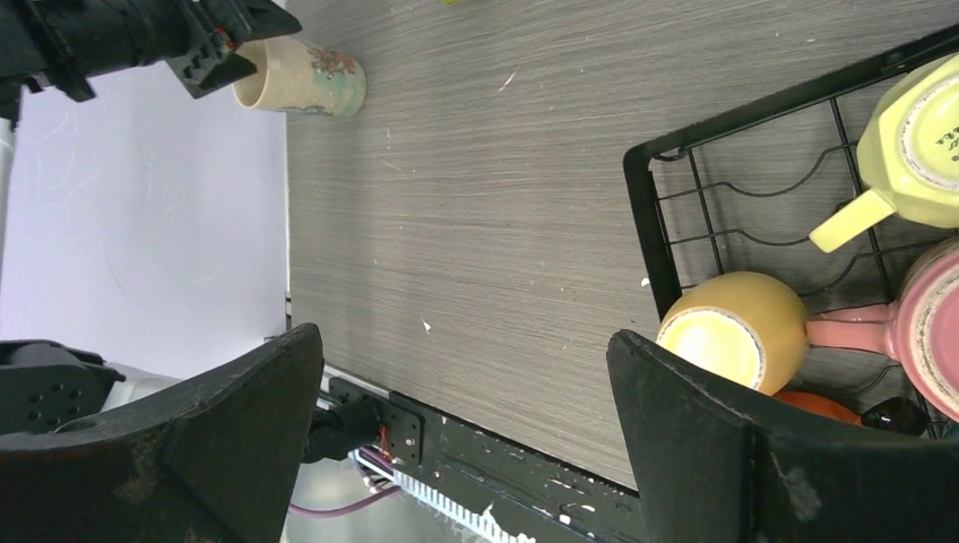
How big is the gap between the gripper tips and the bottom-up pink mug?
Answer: 19.4 cm
